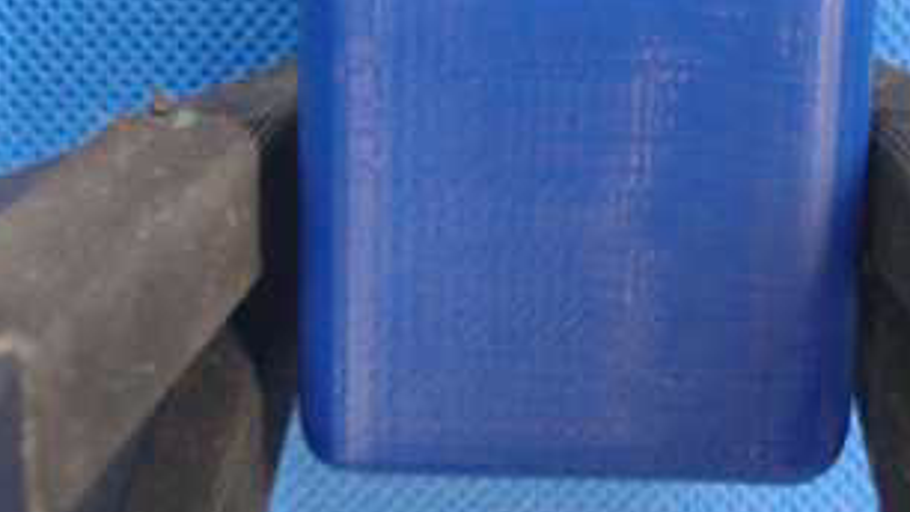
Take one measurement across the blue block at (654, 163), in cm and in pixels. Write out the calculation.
Actual size: about 3.7 cm
Edges: (301, 153), (863, 170)
Size in pixels = sqrt((863 - 301)^2 + (170 - 153)^2) = 562 px
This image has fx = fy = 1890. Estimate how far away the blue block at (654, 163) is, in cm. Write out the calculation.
Distance from the camera = focal length * actual size / size in pixels = 1890 * 3.7 / 562 = 12.4 cm
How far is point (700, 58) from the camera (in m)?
0.122
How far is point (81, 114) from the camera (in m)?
0.164
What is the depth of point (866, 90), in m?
0.126
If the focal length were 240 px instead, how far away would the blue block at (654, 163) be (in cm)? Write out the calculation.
Distance from the camera = focal length * actual size / size in pixels = 240 * 3.7 / 562 = 1.6 cm
